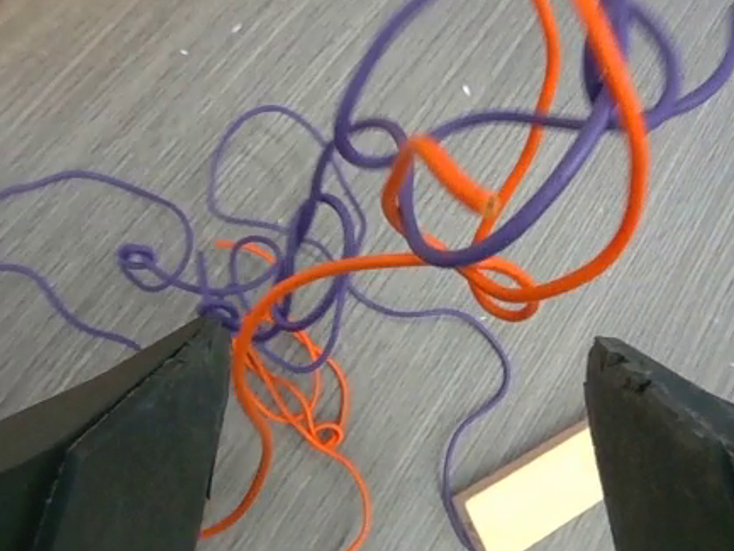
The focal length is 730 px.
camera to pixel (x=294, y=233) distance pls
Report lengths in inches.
The camera is 10.2 in from pixel (x=294, y=233).
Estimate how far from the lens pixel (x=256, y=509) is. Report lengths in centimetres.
Its depth is about 24.3 cm.
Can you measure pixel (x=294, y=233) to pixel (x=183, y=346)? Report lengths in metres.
They're about 0.133 m apart.
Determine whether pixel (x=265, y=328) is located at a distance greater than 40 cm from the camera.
No.
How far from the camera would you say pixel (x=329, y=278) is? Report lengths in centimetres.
Around 26.3 cm.
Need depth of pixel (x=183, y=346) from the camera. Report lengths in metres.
Pixel (x=183, y=346) sits about 0.130 m away.
